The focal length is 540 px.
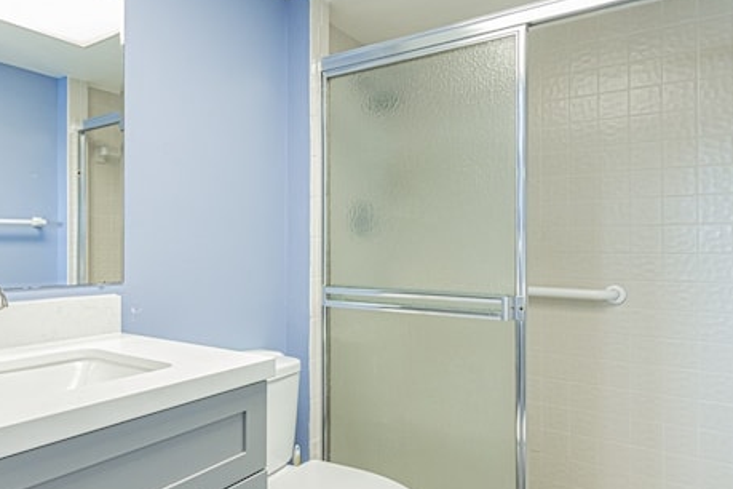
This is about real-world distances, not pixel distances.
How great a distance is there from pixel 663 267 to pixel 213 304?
178cm

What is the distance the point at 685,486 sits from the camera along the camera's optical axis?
2216 millimetres

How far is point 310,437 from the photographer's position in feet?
6.92

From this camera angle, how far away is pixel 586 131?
244 centimetres

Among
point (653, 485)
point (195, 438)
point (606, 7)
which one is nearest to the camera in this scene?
point (195, 438)

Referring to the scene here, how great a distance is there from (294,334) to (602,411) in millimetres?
1371

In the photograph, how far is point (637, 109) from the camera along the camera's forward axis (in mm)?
2332

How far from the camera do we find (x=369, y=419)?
2048mm

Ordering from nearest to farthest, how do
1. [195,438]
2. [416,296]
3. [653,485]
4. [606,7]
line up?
[195,438] < [606,7] < [416,296] < [653,485]

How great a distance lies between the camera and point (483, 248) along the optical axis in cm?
179

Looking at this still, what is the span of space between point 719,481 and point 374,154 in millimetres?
1823

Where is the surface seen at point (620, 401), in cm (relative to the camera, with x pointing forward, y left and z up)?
(235, -106, -67)

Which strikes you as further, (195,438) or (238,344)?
(238,344)

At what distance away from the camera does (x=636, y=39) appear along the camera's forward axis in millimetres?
2341

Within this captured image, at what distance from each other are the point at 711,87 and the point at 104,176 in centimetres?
223

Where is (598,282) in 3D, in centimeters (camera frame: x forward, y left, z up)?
(240, -99, -16)

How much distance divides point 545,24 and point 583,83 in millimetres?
838

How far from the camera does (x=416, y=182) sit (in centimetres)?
194

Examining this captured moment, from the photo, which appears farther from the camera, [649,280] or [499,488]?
[649,280]

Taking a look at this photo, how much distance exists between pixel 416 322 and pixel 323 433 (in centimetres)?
64

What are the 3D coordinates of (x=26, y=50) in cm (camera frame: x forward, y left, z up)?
(131, 87, 50)

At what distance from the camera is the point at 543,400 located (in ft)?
8.23

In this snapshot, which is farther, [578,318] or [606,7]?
[578,318]
